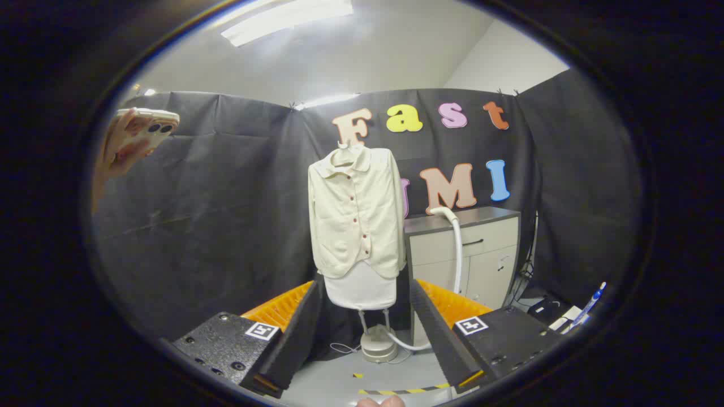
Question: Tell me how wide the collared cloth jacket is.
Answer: approx. 424 millimetres

